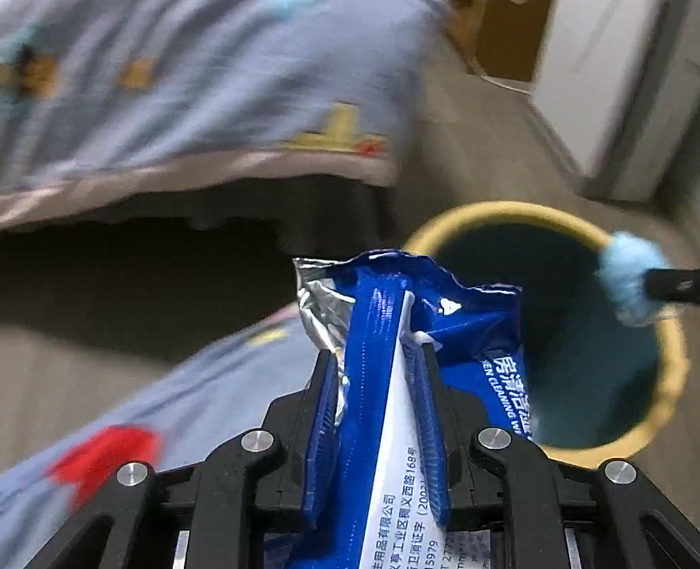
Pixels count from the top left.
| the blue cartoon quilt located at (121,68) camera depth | 13.7 in |
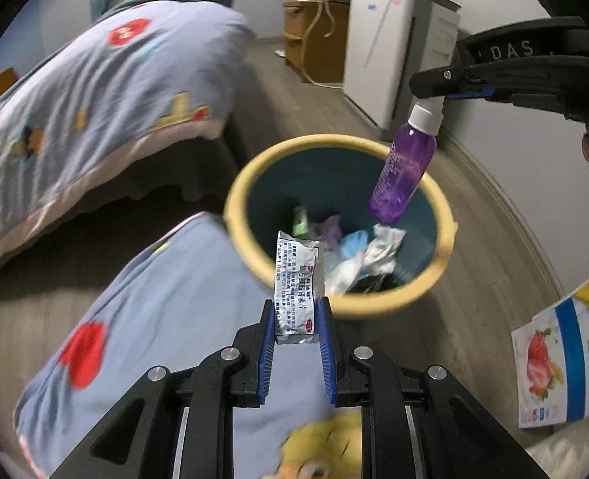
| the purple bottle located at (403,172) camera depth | 6.4 in |
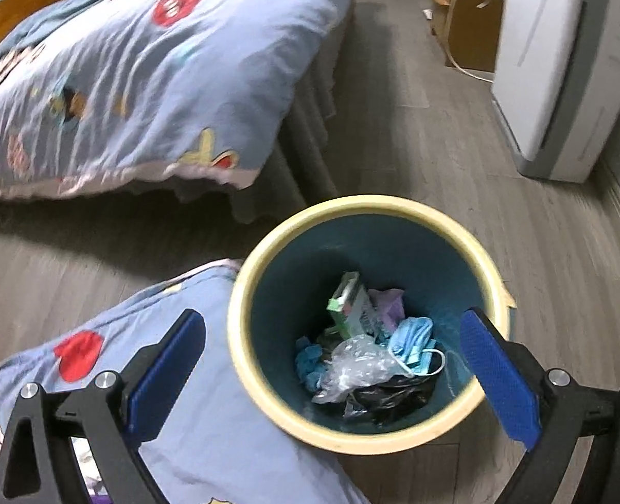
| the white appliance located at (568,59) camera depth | 15.3 in |
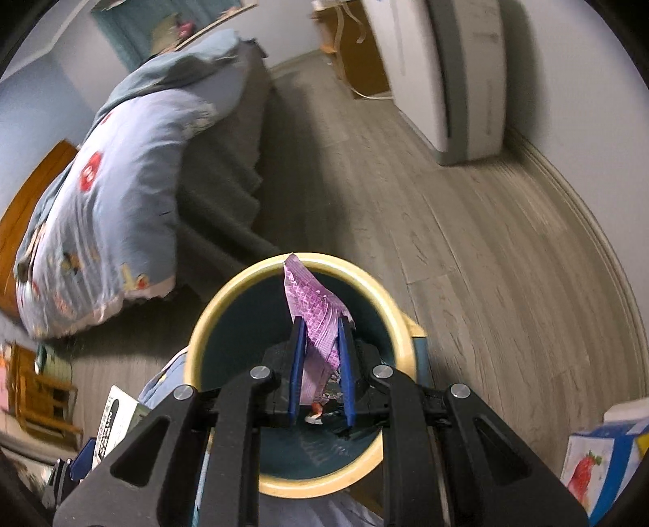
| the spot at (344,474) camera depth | 6.0 in |
